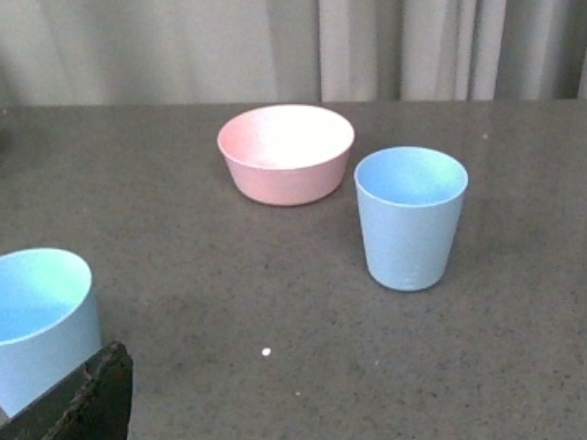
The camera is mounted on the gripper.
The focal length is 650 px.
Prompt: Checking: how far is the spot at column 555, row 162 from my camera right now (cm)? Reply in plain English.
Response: About 61.0 centimetres from the camera.

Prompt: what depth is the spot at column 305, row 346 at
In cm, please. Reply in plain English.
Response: It's roughly 42.6 centimetres from the lens.

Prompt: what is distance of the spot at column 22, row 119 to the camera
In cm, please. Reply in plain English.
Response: Roughly 73.7 centimetres from the viewpoint.

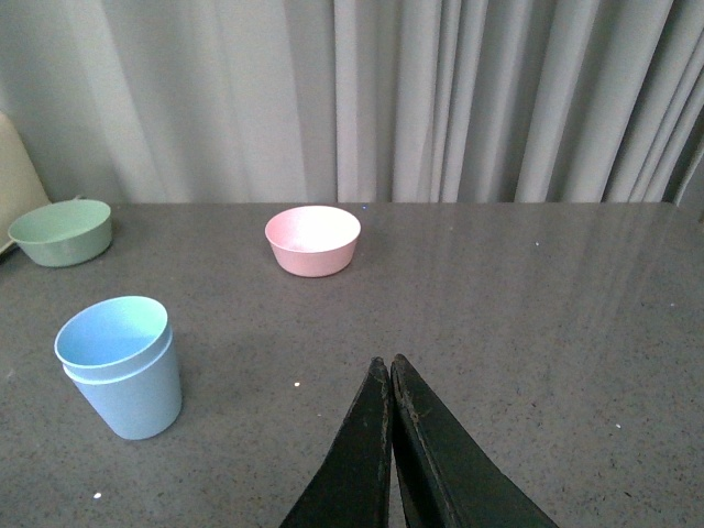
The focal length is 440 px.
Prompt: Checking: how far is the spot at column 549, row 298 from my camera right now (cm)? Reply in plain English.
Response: About 51.1 centimetres from the camera.

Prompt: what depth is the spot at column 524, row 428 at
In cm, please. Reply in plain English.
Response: It's roughly 36.1 centimetres from the lens.

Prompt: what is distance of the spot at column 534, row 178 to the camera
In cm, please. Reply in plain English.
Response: Roughly 70.1 centimetres from the viewpoint.

